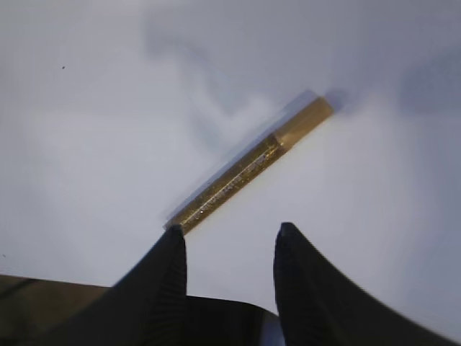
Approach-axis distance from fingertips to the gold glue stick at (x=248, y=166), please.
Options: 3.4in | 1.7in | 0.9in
3.4in
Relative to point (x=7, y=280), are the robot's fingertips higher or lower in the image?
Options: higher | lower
higher
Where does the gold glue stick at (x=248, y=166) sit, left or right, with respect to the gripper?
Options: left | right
right
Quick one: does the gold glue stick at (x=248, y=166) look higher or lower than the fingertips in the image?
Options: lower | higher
higher
